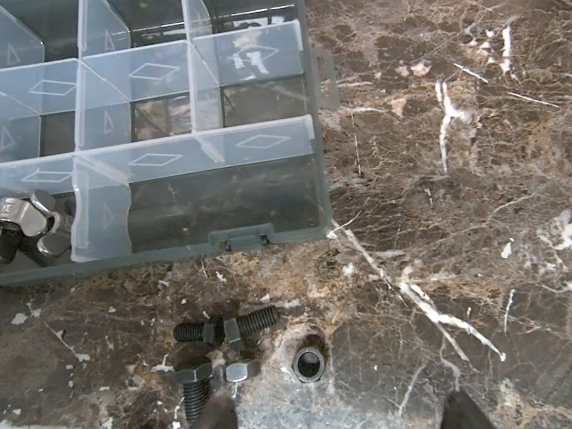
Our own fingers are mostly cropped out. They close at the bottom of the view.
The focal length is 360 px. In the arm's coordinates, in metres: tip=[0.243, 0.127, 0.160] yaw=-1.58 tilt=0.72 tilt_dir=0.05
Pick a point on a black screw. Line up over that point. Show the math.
Black screw: pixel (194, 377)
Where the gripper would land: (354, 352)
Gap right in the picture ≈ -0.099 m
Gap up in the picture ≈ -0.013 m
Picture right, in the arm's axes = (cos(yaw), sin(yaw)) = (cos(-1.58), sin(-1.58)) = (-0.009, -1.000)
Picture up, in the arm's axes = (-sin(yaw), cos(yaw)) = (1.000, -0.009)
Move = gap right × picture right + gap up × picture up = -0.099 × (-0.009, -1.000) + (-0.013) × (1.000, -0.009) = (-0.012, 0.099) m
Target = tip + move = (0.243, 0.127) + (-0.012, 0.099) = (0.231, 0.226) m
Distance to move = √((-0.012)² + 0.099²) = 0.100 m
Lined up to begin with (within 0.02 m)? 0.100 ≥ 0.02, so no
